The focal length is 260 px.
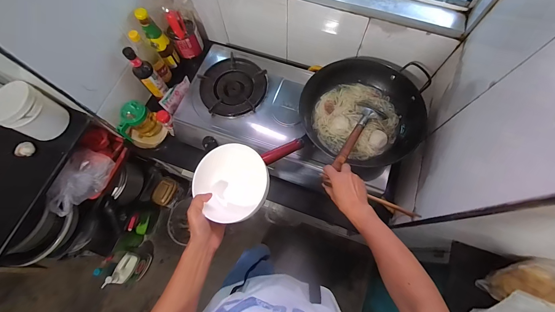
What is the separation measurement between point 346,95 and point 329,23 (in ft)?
1.418

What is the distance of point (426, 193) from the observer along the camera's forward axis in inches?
25.92

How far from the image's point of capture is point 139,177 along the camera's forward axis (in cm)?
126.4

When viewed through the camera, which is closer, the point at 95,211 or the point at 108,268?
the point at 95,211

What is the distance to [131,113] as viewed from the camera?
859 mm

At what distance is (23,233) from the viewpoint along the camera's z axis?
2.645 feet

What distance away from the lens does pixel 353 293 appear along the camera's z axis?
135.6 centimetres

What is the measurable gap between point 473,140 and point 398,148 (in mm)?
179

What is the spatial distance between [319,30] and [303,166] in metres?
0.607

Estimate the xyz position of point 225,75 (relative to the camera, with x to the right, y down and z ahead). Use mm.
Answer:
(-184, -285, 922)

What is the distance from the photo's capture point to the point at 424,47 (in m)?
0.956

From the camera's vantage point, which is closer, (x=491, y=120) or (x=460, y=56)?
(x=491, y=120)

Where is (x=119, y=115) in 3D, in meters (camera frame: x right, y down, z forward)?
(-0.537, -0.139, 0.887)

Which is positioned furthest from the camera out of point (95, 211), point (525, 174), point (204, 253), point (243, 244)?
point (243, 244)

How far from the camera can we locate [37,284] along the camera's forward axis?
148.8cm

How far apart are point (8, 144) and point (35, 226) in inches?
10.60

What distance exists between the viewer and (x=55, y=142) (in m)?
0.845

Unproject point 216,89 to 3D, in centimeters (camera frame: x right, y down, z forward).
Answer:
(-21.5, -23.2, 91.0)

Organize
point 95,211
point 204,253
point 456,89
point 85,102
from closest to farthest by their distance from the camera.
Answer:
point 204,253 < point 456,89 < point 85,102 < point 95,211

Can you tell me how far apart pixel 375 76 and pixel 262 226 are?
40.88 inches

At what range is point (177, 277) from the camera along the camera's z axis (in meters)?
0.467

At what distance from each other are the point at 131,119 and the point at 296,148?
0.578 metres

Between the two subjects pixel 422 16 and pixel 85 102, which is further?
pixel 85 102
